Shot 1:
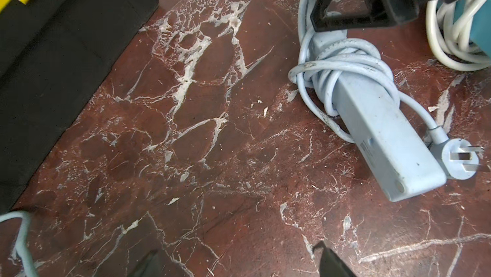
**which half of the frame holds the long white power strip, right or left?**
right

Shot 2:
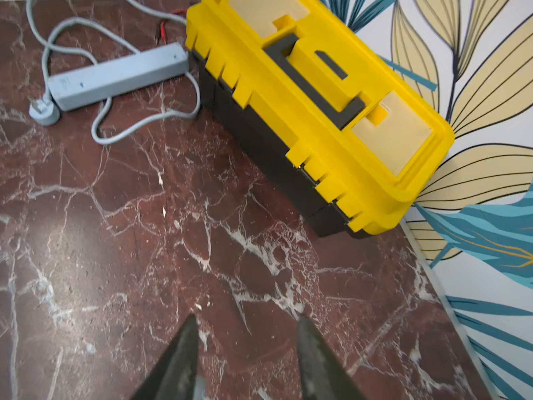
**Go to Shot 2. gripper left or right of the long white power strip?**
right

